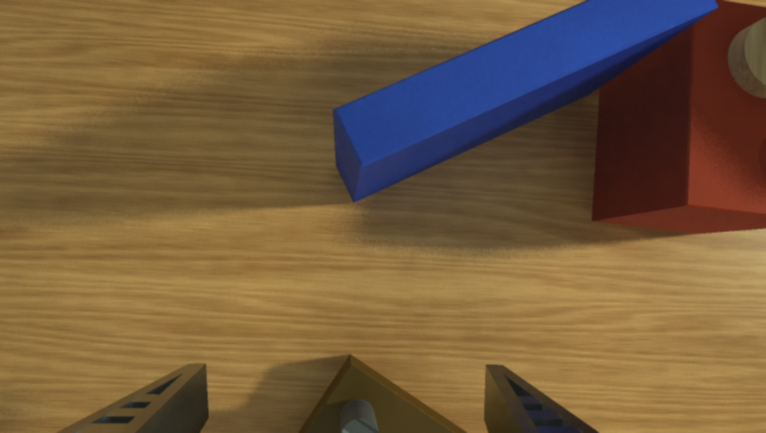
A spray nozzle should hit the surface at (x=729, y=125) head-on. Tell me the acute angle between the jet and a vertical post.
approximately 0°
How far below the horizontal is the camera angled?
approximately 83°
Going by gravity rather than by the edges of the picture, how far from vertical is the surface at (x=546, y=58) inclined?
approximately 90°
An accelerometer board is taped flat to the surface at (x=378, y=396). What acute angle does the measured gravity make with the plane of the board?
approximately 90°
